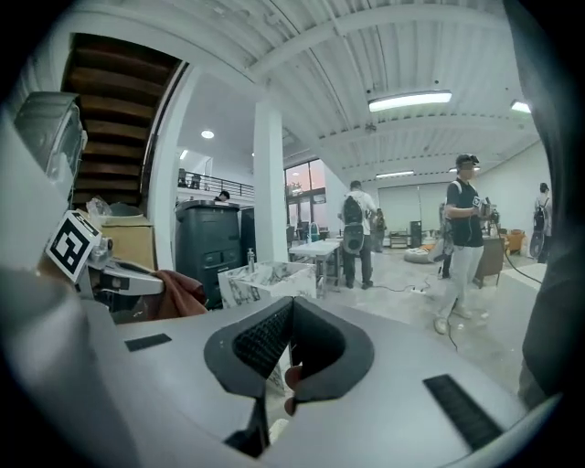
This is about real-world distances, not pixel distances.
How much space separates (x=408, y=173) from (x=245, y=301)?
5123 millimetres

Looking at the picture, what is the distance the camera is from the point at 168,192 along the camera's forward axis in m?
0.715

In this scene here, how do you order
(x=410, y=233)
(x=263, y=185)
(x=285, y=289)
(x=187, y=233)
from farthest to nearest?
(x=410, y=233)
(x=263, y=185)
(x=187, y=233)
(x=285, y=289)

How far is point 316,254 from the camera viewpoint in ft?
5.054

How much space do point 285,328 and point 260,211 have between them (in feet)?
4.230

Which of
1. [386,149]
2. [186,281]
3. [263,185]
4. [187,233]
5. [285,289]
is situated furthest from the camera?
[386,149]

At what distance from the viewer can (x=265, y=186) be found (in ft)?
4.210

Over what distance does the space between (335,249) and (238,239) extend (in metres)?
1.460

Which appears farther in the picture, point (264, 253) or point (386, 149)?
point (386, 149)

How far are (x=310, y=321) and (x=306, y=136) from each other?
276.0 centimetres

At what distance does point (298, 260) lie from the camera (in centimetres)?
190.6

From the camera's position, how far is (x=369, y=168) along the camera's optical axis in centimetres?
396.8

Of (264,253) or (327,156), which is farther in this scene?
(327,156)

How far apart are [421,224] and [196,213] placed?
6.326 metres

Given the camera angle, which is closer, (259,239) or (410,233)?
(259,239)

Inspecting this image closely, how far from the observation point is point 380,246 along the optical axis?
453.3 centimetres

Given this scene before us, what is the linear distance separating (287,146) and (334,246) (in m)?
6.463

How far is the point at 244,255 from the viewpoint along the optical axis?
145.6cm

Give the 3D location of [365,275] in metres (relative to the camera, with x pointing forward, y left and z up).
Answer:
(2.095, -1.192, -0.797)

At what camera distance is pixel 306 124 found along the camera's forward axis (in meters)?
2.121

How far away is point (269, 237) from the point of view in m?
1.271

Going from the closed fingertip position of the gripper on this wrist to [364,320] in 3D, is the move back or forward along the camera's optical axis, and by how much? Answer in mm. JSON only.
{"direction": "back", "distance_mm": 37}

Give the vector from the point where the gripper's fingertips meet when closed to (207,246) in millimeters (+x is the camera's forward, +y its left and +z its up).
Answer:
(915, 701, -99)

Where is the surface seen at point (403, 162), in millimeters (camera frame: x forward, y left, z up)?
(3344, -3355, 2005)

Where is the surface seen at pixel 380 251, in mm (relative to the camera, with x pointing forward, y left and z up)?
(4522, -3163, -873)

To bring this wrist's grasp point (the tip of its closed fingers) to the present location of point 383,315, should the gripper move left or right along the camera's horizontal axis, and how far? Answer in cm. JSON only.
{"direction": "right", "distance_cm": 103.7}

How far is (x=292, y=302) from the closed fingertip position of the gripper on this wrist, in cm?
1.0
